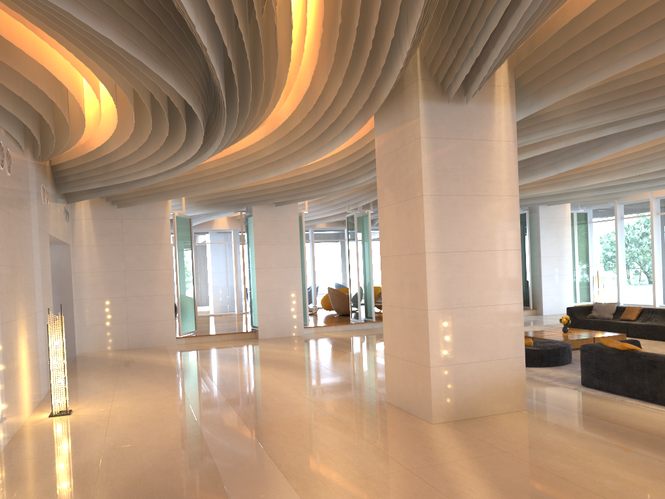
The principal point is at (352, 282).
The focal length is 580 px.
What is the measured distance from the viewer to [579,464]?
15.9ft

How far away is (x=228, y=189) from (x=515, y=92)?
29.2 ft

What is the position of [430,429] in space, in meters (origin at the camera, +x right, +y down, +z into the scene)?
(0.83, 1.55, 6.12)

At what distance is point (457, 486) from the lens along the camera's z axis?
14.7ft

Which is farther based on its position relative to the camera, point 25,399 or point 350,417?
point 25,399

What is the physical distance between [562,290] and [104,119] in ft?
48.4

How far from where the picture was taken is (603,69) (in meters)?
5.71

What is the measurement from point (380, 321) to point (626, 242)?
8.55 m

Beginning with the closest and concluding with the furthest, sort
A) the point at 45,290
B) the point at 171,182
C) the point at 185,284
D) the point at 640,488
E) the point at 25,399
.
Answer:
1. the point at 640,488
2. the point at 25,399
3. the point at 45,290
4. the point at 171,182
5. the point at 185,284

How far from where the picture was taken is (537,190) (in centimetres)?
1509

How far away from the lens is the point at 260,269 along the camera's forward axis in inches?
601

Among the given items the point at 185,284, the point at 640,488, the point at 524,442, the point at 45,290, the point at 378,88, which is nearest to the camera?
the point at 640,488

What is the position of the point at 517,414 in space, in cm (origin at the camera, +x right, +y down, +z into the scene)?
(189, 150, 657)

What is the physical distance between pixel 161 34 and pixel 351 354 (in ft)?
26.2

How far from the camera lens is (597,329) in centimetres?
1318

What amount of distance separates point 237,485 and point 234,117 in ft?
14.8

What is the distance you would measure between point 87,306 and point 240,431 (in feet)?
30.8

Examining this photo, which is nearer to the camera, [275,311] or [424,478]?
[424,478]

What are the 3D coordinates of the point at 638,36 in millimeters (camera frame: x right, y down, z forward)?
(2550, -2191, 5130)

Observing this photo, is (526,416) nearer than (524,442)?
No

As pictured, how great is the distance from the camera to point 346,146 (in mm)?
10294

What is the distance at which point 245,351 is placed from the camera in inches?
512

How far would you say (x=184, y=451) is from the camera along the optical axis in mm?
5723
